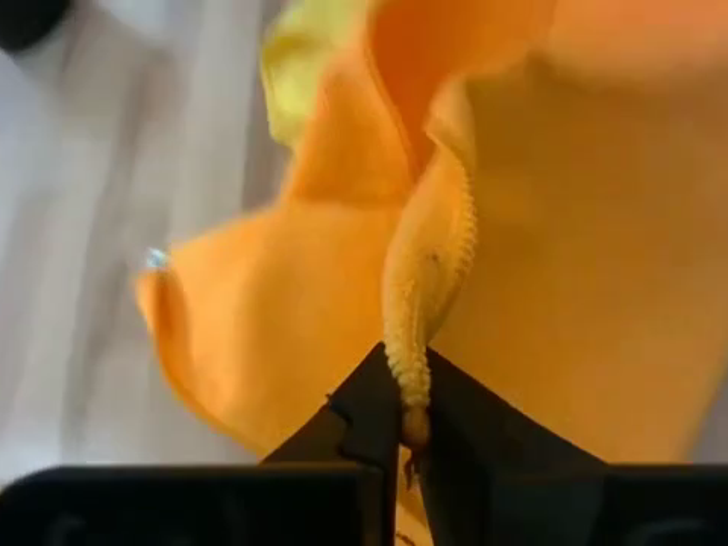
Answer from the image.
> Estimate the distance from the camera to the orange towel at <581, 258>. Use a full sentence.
In this image, the depth of the orange towel at <581, 258> is roughly 16.9 centimeters.
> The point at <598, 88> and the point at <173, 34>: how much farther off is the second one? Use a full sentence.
The depth gap between the point at <598, 88> and the farther point at <173, 34> is 16.1 centimeters.
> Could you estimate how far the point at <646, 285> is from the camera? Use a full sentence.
In camera coordinates, the point at <646, 285> has a depth of 16.6 centimeters.
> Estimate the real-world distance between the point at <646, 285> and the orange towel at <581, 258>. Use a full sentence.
Measured point to point, the point at <646, 285> and the orange towel at <581, 258> are 2.3 centimeters apart.
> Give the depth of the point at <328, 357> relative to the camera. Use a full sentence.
From the lens, the point at <328, 357> is about 17.6 centimeters away.
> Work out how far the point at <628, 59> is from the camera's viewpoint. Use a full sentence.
The range from the camera to the point at <628, 59> is 17.0 centimeters.
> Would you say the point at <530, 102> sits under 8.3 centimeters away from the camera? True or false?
False
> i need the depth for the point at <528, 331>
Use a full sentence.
In this image, the depth of the point at <528, 331> is roughly 16.5 centimeters.
